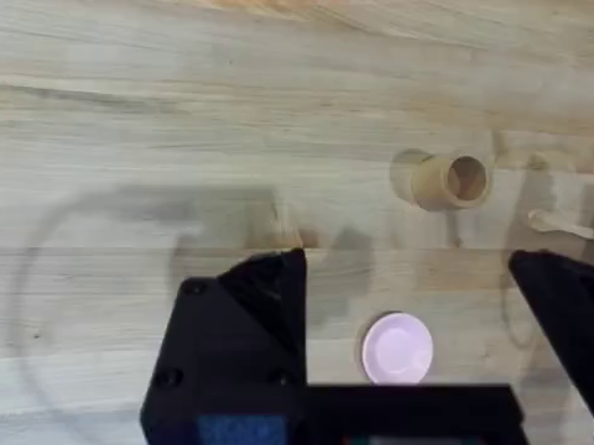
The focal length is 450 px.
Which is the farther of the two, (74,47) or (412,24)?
(412,24)

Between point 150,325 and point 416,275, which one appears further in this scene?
point 416,275

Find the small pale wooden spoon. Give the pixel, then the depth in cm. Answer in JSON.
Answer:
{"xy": [561, 223], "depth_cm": 53.0}

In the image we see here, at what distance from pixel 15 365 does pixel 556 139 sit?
60.8cm

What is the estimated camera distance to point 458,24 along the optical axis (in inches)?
19.85

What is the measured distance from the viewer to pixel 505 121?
0.516 metres

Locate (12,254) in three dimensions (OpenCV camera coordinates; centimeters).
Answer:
(-24.0, 2.7, 38.6)

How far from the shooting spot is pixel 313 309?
450 mm

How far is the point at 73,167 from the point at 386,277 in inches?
12.49

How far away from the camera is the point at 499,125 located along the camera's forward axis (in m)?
0.513

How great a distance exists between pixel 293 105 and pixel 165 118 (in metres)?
0.125

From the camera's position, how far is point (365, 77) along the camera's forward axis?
473mm

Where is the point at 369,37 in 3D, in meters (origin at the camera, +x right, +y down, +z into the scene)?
(0.077, -0.195, 0.476)

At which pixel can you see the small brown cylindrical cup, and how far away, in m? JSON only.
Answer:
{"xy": [453, 181], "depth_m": 0.461}

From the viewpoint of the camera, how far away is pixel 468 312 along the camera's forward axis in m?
0.495

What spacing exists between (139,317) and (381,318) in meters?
0.235

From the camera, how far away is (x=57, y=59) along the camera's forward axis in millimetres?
400

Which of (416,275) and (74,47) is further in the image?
(416,275)

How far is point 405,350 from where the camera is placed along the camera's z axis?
46.8 centimetres

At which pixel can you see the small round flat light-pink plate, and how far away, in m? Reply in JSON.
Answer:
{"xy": [396, 346], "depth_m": 0.466}
